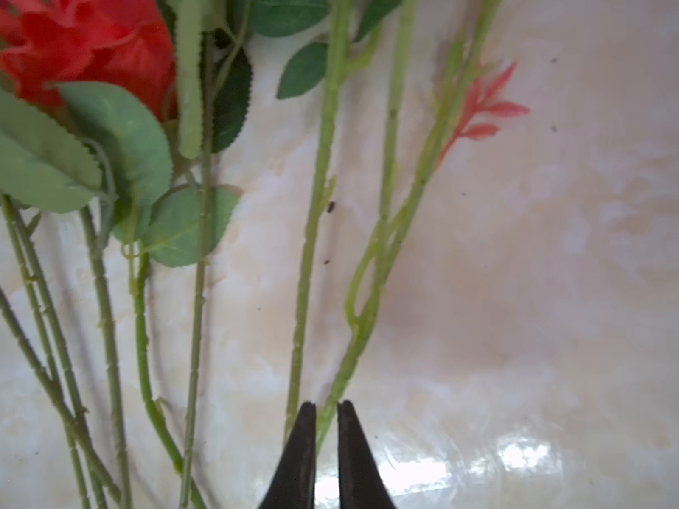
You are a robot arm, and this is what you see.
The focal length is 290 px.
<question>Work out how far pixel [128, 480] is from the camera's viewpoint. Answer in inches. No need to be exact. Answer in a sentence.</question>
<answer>Pixel [128, 480] is at a depth of 6 in.</answer>
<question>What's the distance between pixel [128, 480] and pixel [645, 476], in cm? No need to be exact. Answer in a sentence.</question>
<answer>The distance from pixel [128, 480] to pixel [645, 476] is 24 cm.</answer>
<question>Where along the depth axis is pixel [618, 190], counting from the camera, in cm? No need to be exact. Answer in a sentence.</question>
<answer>Looking through the camera, pixel [618, 190] is about 11 cm away.</answer>
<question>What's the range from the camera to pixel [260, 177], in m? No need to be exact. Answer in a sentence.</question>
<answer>The distance from the camera to pixel [260, 177] is 0.14 m.</answer>
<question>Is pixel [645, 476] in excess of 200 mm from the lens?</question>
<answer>no</answer>
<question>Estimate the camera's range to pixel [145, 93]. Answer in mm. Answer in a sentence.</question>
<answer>The z-distance from the camera to pixel [145, 93] is 117 mm.</answer>
